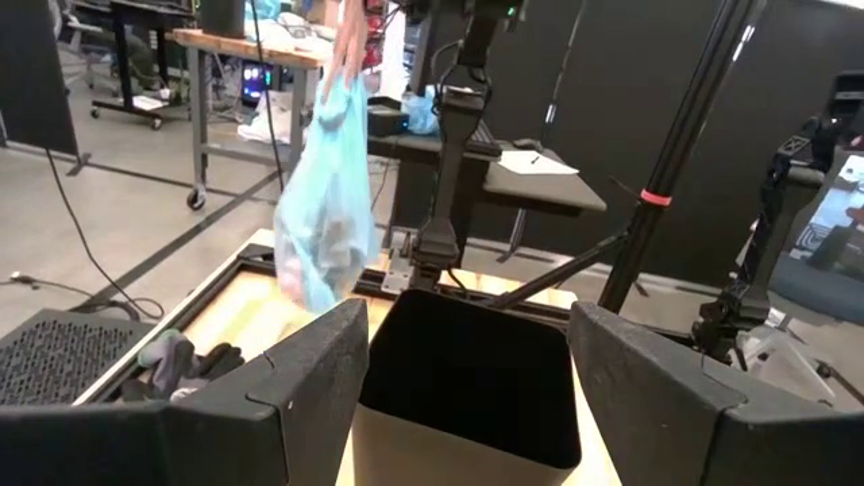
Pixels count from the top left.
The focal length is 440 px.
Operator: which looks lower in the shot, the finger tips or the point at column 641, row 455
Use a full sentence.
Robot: The point at column 641, row 455 is lower in the shot.
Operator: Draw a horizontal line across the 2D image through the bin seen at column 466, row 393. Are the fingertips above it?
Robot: Yes.
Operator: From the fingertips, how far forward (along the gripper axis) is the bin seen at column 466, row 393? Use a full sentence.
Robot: To be level with the bin seen at column 466, row 393, the gripper must still advance 0.33 m.
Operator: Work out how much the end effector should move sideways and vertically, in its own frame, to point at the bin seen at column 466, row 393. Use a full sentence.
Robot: To line the gripper up with the bin seen at column 466, row 393 in its own frame, it should move 0.03 m to the right and 0.28 m down.
